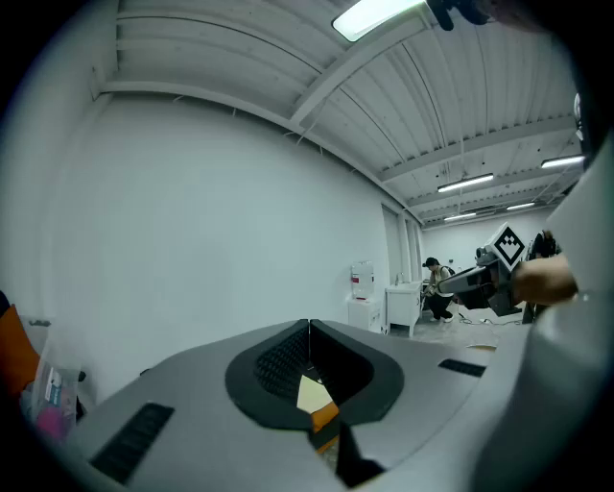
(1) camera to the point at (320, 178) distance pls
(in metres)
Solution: Around 1.73 m.
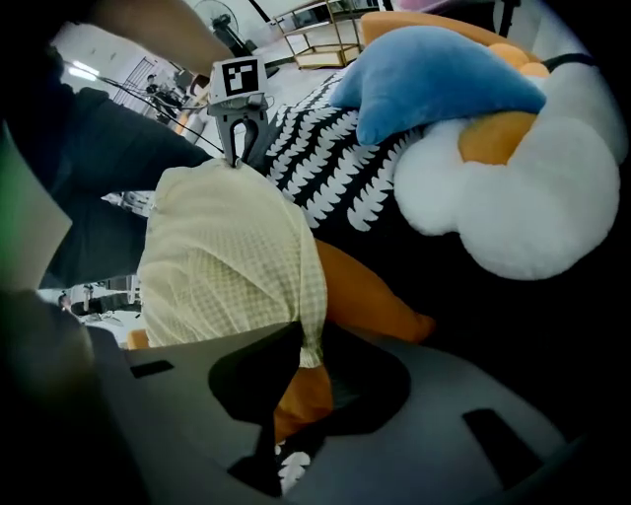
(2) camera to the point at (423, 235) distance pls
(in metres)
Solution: Around 0.16 m.
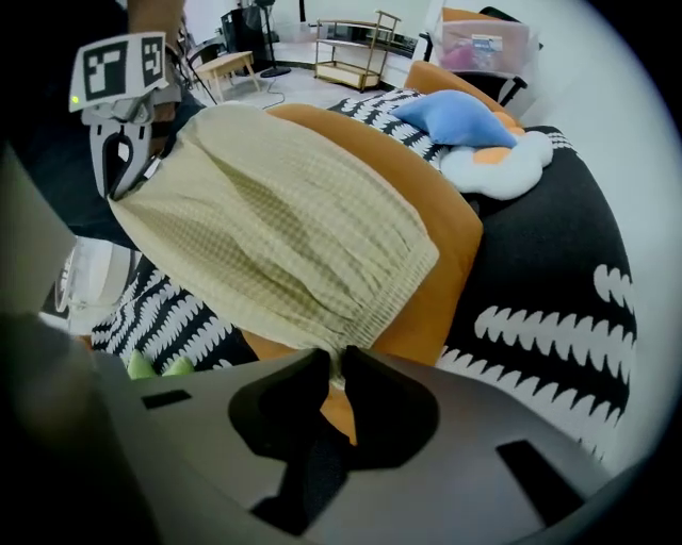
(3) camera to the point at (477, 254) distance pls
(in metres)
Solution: Around 0.18 m.
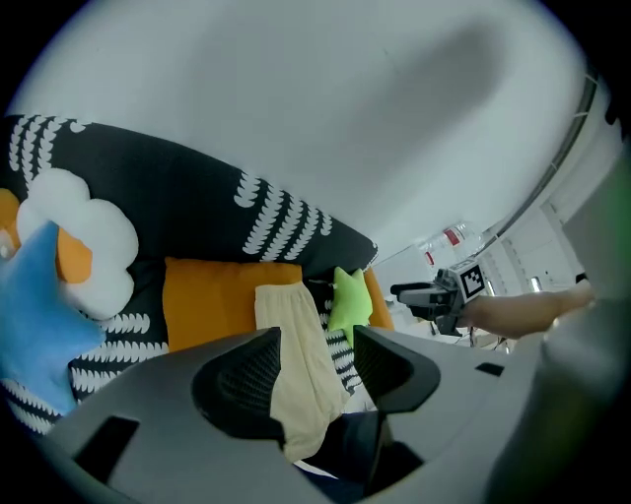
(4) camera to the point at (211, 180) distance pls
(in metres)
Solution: Around 0.24 m.
